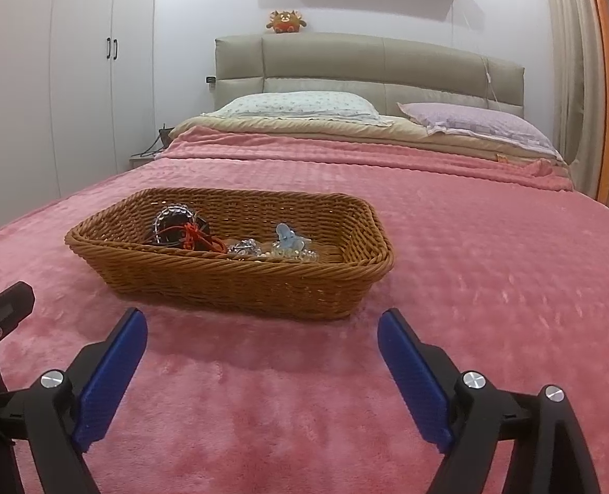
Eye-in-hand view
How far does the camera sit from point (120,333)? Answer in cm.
Approximately 8.7 cm
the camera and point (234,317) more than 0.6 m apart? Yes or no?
No
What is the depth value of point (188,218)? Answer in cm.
Approximately 30.2 cm
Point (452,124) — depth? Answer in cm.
Approximately 112.1 cm
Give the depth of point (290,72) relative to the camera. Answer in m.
Approximately 1.579 m
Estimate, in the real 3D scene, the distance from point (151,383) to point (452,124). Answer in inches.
Approximately 51.2 in
